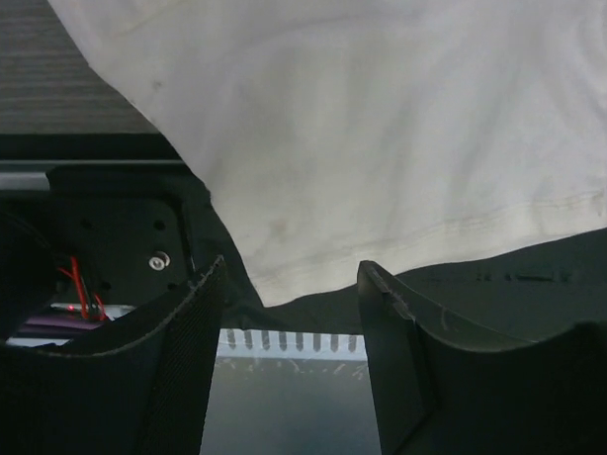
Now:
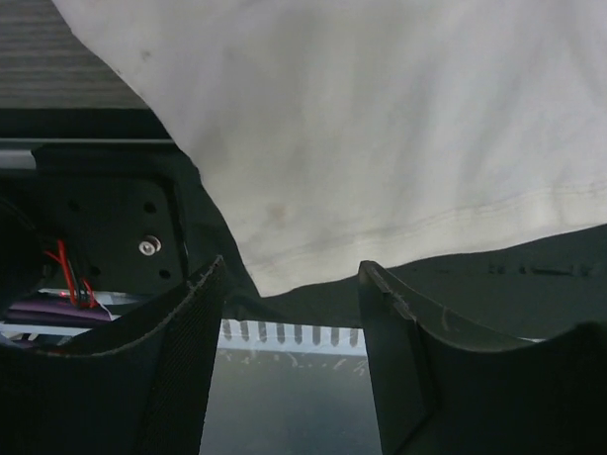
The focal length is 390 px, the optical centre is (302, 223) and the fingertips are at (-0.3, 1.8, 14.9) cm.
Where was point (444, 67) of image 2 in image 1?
[430, 95]
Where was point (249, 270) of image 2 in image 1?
[253, 283]
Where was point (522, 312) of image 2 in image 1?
[509, 316]
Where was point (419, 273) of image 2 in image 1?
[413, 282]
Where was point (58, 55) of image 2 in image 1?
[74, 86]
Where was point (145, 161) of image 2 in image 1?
[156, 182]
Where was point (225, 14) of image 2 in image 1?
[231, 50]
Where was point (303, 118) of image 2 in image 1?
[302, 142]
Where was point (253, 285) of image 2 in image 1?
[257, 296]
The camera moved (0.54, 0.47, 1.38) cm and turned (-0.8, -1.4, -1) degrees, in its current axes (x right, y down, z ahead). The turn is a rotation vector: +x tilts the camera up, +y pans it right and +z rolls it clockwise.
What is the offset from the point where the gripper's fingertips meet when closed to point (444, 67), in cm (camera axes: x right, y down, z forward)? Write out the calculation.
Same point in image 1: (430, 95)
Lens distortion: small
With the camera's turn undone = (430, 95) rotated by (0.8, 1.4, 1) degrees = (444, 90)
Parallax in y = 90 - 67 = 23 px
Pixels from centre = 90 - 223 = -133 px
Depth = (focal length · move down - pixels from centre · move ahead) / parallax = (390 · 0.47 - (-133) · 1.38) / 23 = (183.3 - (-183.54)) / 23 = 366.84 / 23 = 15.9 cm
Right of the camera = (x - centre x) · depth / focal length = (444 - 302) · 15.9 / 390 = 5.8 cm
Down from the camera = (y - centre y) · depth / focal length = (67 - 223) · 15.9 / 390 = -6.4 cm
Offset = (right, down, depth) - fingertips = (5.8, -6.4, 15.9) - (-0.3, 1.8, 14.9) = (6.1, -8.2, 1.0) cm
Between the fingers? no
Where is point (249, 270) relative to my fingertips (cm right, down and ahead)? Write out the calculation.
Same point in image 1: (253, 283)
Lens distortion: small
With the camera's turn undone = (253, 283) rotated by (0.8, 1.4, 1) degrees = (262, 277)
Parallax in x = 262 - 249 = 13 px
Pixels from centre = 262 - 302 = -40 px
Depth = (focal length · move right - pixels from centre · move ahead) / parallax = (390 · 0.54 - (-40) · 1.38) / 13 = (210.6 - (-55.2)) / 13 = 265.8 / 13 = 20.4 cm
Right of the camera = (x - centre x) · depth / focal length = (249 - 302) · 20.4 / 390 = -2.8 cm
Down from the camera = (y - centre y) · depth / focal length = (270 - 223) · 20.4 / 390 = 2.5 cm
Offset = (right, down, depth) - fingertips = (-2.8, 2.5, 20.4) - (-0.3, 1.8, 14.9) = (-2.5, 0.7, 5.5) cm
Between the fingers? no
